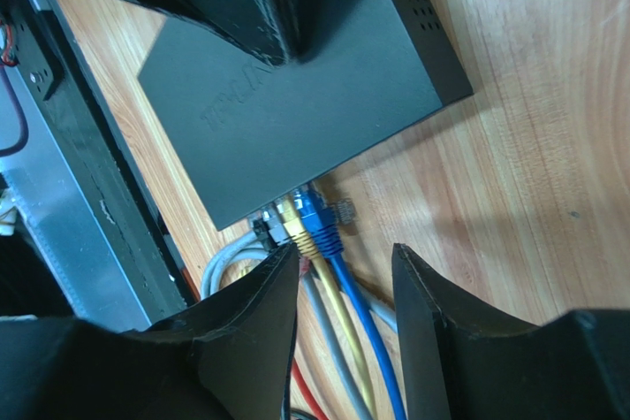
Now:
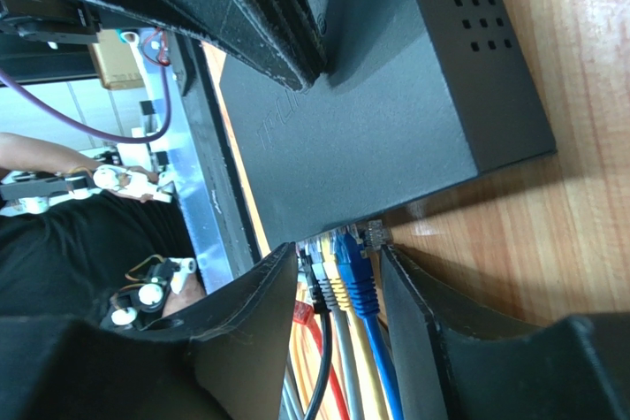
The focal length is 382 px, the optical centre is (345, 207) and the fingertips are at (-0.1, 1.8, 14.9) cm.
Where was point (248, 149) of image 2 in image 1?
[186, 136]
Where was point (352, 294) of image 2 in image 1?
[319, 239]
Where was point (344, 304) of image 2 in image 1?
[309, 253]
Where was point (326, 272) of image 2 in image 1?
[288, 231]
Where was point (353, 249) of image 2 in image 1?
[315, 201]
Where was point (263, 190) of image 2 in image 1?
[208, 172]
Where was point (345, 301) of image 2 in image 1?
[310, 250]
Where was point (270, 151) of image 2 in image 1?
[219, 131]
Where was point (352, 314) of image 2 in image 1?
[318, 257]
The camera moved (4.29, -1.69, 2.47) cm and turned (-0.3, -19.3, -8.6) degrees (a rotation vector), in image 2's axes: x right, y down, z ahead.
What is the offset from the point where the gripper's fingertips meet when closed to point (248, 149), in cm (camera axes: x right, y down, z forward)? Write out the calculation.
Same point in image 1: (186, 136)
Lens distortion: small
With the camera's turn undone = (186, 136) rotated by (0.3, 19.3, 8.6) degrees = (334, 127)
Shift in x = 334 - 248 = 86 px
Pixels from centre = 334 - 345 = -11 px
Depth = (focal length * move right - pixels from centre * move ahead) / shift = (382 * 4.29 - (-11) * 2.47) / 86 = (1638.78 - (-27.17)) / 86 = 1665.95 / 86 = 19.4 cm
Right of the camera = (x - centre x) * depth / focal length = (248 - 345) * 19.4 / 382 = -4.9 cm
Down from the camera = (y - centre y) * depth / focal length = (149 - 207) * 19.4 / 382 = -2.9 cm
Offset = (right, down, depth) - fingertips = (-4.9, -2.9, 19.4) - (-0.1, 1.8, 14.9) = (-4.8, -4.7, 4.5) cm
Between the fingers? no
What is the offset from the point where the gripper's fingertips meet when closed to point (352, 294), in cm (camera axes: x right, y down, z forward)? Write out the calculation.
Same point in image 1: (319, 239)
Lens distortion: small
With the camera's turn undone = (319, 239) rotated by (0.3, 19.3, 8.6) degrees = (445, 244)
Shift in x = 445 - 352 = 93 px
Pixels from centre = 445 - 345 = 100 px
Depth = (focal length * move right - pixels from centre * move ahead) / shift = (382 * 4.29 - 100 * 2.47) / 93 = (1638.78 - 247) / 93 = 1391.78 / 93 = 15.0 cm
Right of the camera = (x - centre x) * depth / focal length = (352 - 345) * 15.0 / 382 = 0.3 cm
Down from the camera = (y - centre y) * depth / focal length = (294 - 207) * 15.0 / 382 = 3.4 cm
Offset = (right, down, depth) - fingertips = (0.3, 3.4, 15.0) - (-0.1, 1.8, 14.9) = (0.4, 1.6, 0.1) cm
Between the fingers? yes
